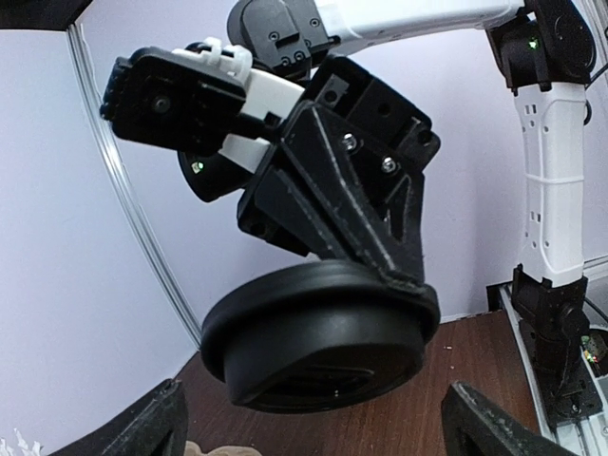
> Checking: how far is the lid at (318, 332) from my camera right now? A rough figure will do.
That's 8 centimeters.
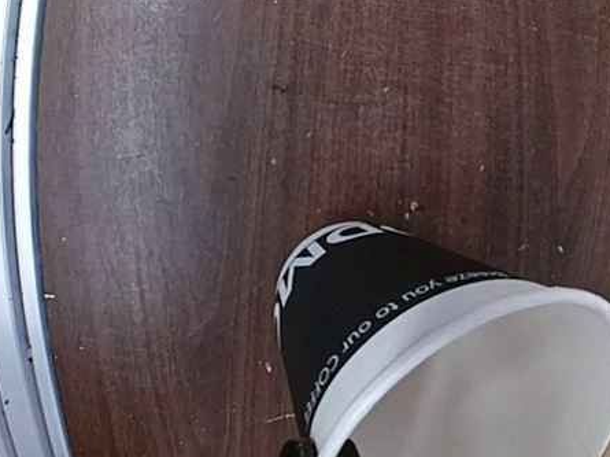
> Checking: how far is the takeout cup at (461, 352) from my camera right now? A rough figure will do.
That's 15 centimeters.
